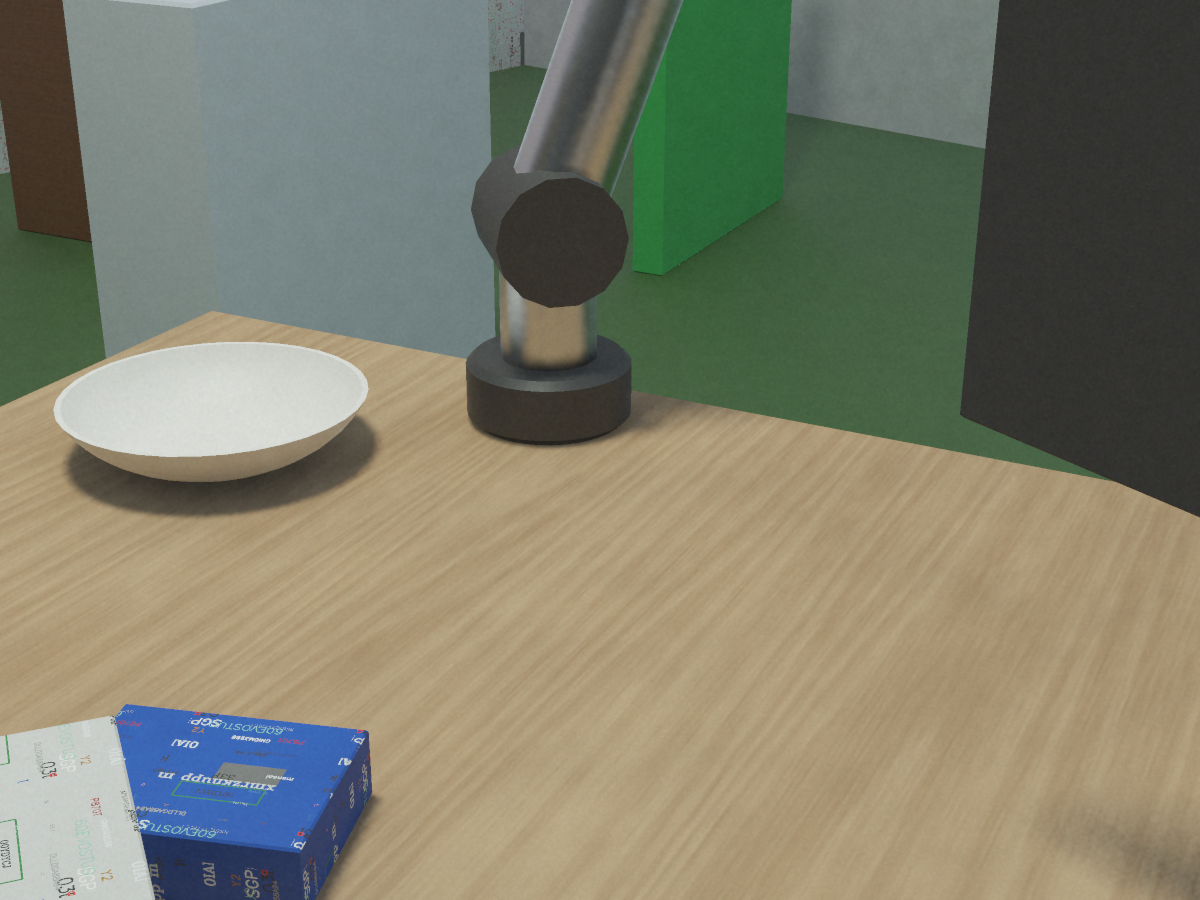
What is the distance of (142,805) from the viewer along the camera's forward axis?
21.28 inches

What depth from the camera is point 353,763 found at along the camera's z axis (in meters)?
0.567

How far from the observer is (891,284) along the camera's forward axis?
3.259 metres

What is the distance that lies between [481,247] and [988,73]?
230.3 cm

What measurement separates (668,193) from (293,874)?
2805mm

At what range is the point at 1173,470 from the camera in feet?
1.548

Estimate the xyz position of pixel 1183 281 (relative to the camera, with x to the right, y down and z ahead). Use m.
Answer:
(0.156, -0.045, 0.455)

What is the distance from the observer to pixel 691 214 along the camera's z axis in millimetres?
3369

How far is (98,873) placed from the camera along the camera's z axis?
0.431 meters

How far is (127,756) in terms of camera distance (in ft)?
1.856

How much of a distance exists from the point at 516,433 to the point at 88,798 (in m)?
0.430

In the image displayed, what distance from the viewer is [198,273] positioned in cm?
180.7

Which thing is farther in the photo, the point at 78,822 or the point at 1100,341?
the point at 1100,341

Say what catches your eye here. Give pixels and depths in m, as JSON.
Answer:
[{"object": "bowl", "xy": [212, 409], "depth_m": 0.899}]

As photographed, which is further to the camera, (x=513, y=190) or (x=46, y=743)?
(x=513, y=190)

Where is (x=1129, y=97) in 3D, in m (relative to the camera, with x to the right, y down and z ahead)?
(0.142, -0.094, 0.455)

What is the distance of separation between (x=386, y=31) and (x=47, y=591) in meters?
1.381
